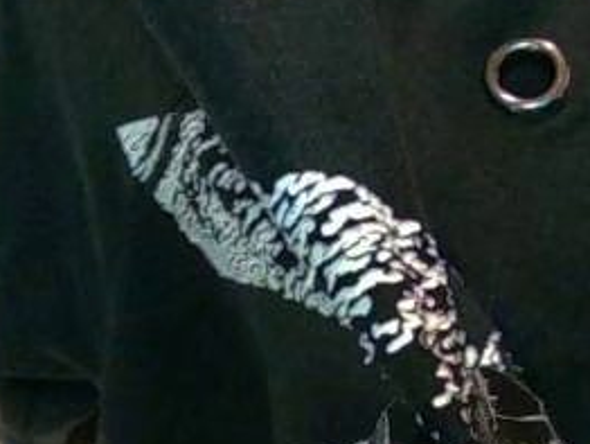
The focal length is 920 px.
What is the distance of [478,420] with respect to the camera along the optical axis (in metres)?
0.082

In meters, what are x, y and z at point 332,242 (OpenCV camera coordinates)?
(0.004, 0.002, 0.086)

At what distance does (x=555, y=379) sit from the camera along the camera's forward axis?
0.113 meters

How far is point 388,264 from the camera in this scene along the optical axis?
8.4 centimetres

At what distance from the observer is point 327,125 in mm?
92

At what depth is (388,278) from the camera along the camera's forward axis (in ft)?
0.275

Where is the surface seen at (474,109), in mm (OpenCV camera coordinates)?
(26, -16, 132)

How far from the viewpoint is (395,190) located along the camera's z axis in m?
0.090

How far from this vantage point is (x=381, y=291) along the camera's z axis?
8.3cm

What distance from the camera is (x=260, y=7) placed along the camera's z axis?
9.6cm

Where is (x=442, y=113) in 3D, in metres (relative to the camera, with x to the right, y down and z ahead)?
(0.021, -0.016, 0.132)

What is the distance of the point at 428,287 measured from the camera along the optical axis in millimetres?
84
